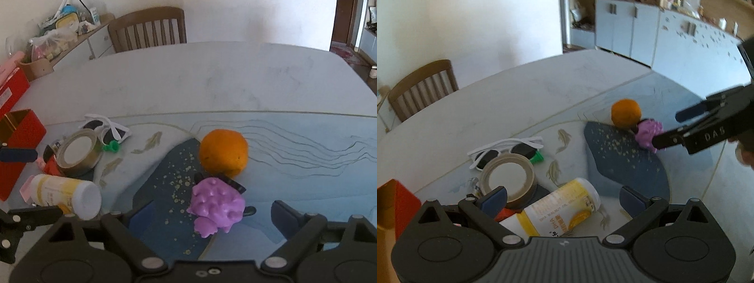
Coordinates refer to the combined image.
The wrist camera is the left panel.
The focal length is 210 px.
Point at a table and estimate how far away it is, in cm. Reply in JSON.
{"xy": [219, 74], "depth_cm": 38.1}
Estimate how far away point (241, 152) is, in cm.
20.4
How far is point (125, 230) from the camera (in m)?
0.075
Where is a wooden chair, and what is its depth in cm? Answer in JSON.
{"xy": [149, 30], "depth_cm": 97.7}
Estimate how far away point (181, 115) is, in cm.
31.2
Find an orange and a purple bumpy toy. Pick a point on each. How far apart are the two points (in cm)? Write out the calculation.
Orange: at (224, 152), depth ≈ 20.1 cm
Purple bumpy toy: at (216, 204), depth ≈ 16.9 cm
Offset in the image plane ≈ 4.3 cm
Depth offset = 20.1 - 16.9 = 3.2 cm
Straight-line distance = √(offset in the image plane² + depth offset²) = √(4.3² + 3.2²) = 5.4 cm
